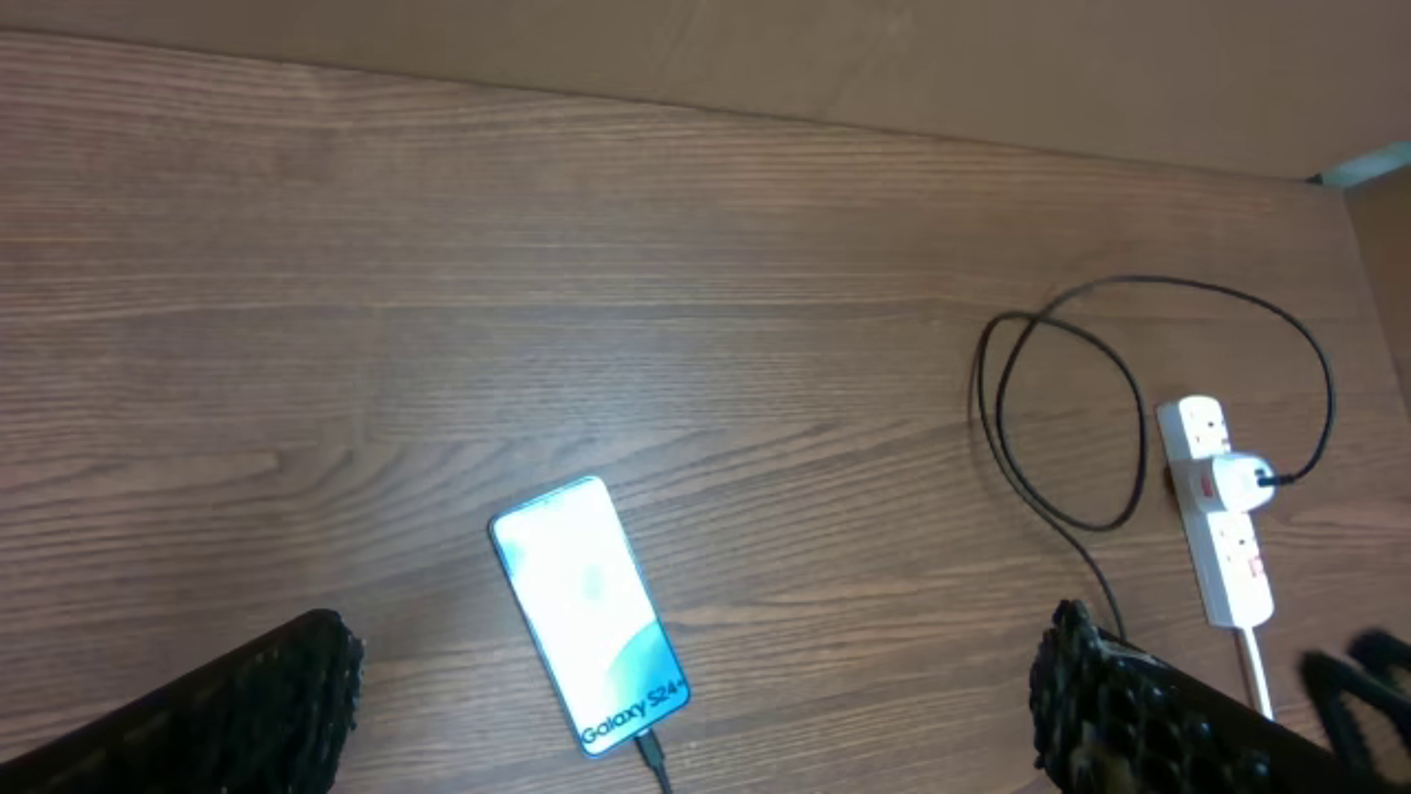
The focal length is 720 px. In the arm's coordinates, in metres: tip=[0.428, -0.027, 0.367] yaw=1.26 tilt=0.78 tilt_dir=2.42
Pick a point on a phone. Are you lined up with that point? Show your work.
Phone: pixel (561, 539)
Going straight down, the gripper lands at: (477, 593)
Error right in the image ≈ 0.047 m
Error up in the image ≈ 0.033 m
Image right, in the arm's axes = (cos(yaw), sin(yaw)) = (cos(1.26), sin(1.26)) = (0.306, 0.952)
Image up, in the arm's axes = (-sin(yaw), cos(yaw)) = (-0.952, 0.306)
Move = error right × image right + error up × image up = 0.047 × (0.306, 0.952) + 0.033 × (-0.952, 0.306) = (-0.017, 0.055) m
Target = tip + move = (0.428, -0.027) + (-0.017, 0.055) = (0.411, 0.028) m
Distance to move = √((-0.017)² + 0.055²) = 0.058 m
Lined up (within 0.02 m)? 0.058 ≥ 0.02, so no
